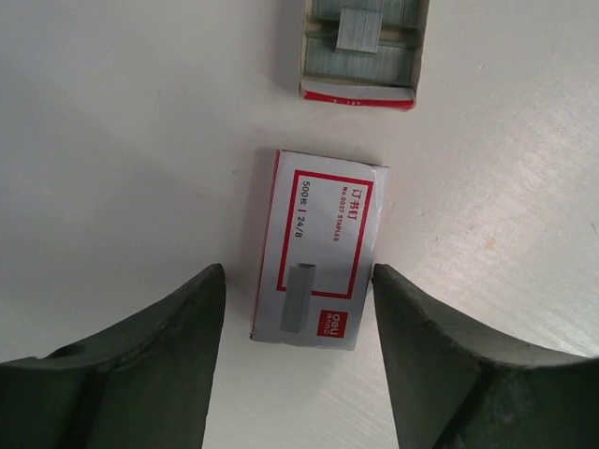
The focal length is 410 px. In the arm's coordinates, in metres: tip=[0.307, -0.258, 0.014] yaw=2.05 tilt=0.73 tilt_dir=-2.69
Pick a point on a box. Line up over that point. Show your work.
Box: pixel (327, 191)
Where the gripper would land: (298, 274)
Offset right in the picture ≈ 0.009 m
Offset up in the picture ≈ 0.031 m
Picture right, in the arm's axes = (cos(yaw), sin(yaw)) = (cos(2.05), sin(2.05)) = (-0.461, 0.887)
Picture up, in the arm's axes = (-sin(yaw), cos(yaw)) = (-0.887, -0.461)
Move = offset right × picture right + offset up × picture up = 0.009 × (-0.461, 0.887) + 0.031 × (-0.887, -0.461) = (-0.032, -0.006) m
Goal = tip + move = (0.307, -0.258) + (-0.032, -0.006) = (0.275, -0.264) m
Length of the move = √((-0.032)² + (-0.006)²) = 0.033 m
Lined up already (within 0.02 m)? 0.033 ≥ 0.02, so no
